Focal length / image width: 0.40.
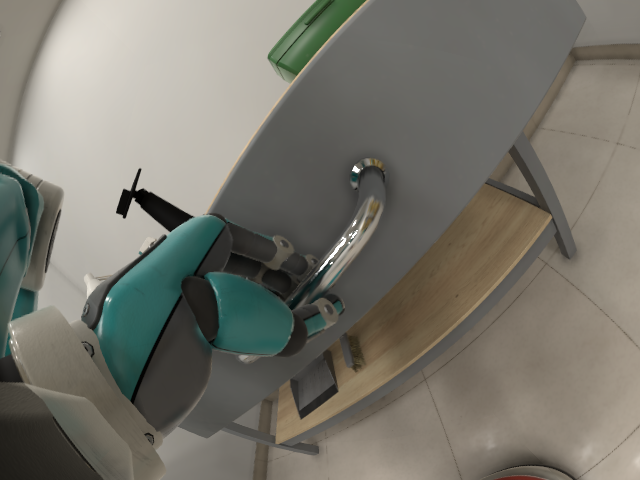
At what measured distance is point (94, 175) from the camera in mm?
909

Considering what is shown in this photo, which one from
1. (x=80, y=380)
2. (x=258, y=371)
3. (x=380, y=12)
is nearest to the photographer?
(x=80, y=380)

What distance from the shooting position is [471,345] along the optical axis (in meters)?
0.73

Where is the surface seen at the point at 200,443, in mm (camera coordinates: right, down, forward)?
(-686, 1168, 1042)

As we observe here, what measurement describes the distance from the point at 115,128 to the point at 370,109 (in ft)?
4.18

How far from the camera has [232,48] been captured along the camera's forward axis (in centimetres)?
75.7

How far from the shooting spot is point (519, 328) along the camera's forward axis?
0.61 m

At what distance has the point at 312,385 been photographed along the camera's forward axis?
956 mm

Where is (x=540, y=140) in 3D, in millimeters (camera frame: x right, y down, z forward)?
(1050, -474, 845)

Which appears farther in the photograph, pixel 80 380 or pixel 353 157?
pixel 353 157

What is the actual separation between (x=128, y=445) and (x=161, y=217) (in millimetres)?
541

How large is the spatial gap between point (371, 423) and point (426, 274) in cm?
66.0

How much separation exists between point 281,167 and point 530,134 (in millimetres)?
1407

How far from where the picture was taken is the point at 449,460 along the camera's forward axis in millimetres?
509

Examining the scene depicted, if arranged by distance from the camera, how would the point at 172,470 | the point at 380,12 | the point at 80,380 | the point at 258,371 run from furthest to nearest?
the point at 172,470 → the point at 258,371 → the point at 380,12 → the point at 80,380

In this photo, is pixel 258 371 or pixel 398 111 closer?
pixel 398 111

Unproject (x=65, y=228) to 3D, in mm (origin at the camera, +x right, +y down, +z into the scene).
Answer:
(-1525, -69, 1007)

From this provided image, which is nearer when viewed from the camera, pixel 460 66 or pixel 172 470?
pixel 460 66

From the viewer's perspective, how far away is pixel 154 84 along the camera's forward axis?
2.560 feet

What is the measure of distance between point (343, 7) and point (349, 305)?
473mm

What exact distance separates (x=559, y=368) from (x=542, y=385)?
6.6 centimetres

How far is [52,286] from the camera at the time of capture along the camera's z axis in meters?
1.01

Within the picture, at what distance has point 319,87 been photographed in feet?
0.36
